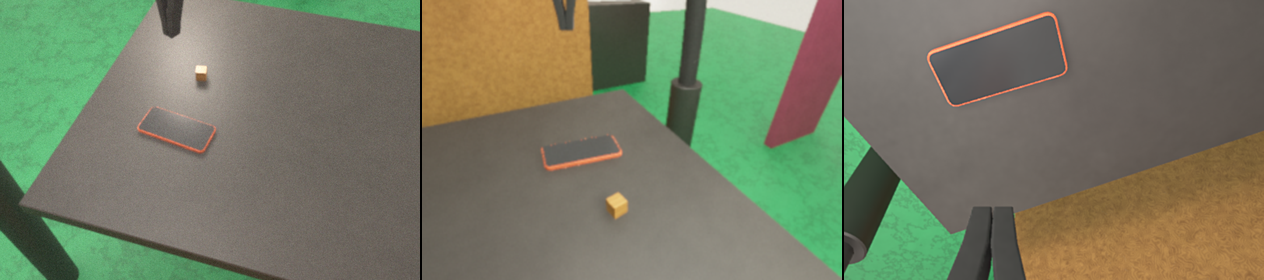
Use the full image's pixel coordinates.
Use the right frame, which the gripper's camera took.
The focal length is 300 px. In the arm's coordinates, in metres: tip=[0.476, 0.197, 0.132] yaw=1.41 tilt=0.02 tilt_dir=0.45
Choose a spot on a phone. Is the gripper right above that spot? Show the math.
Phone: at (1000, 60)
Where the gripper would land: (1003, 61)
Offset right in the image ≈ -0.004 m
Offset up in the image ≈ 0.001 m
Image right, in the arm's axes = (cos(yaw), sin(yaw)) = (cos(1.41), sin(1.41)) = (0.160, 0.987)
Image up, in the arm's axes = (-sin(yaw), cos(yaw)) = (-0.987, 0.160)
Move = offset right × image right + offset up × image up = -0.004 × (0.160, 0.987) + 0.001 × (-0.987, 0.160) = (-0.002, -0.004) m
Goal = tip + move = (0.476, 0.197) + (-0.002, -0.004) = (0.474, 0.193) m
Distance to move = √((-0.002)² + (-0.004)²) = 0.004 m
Lined up (within 0.02 m)? 0.004 < 0.02, so yes
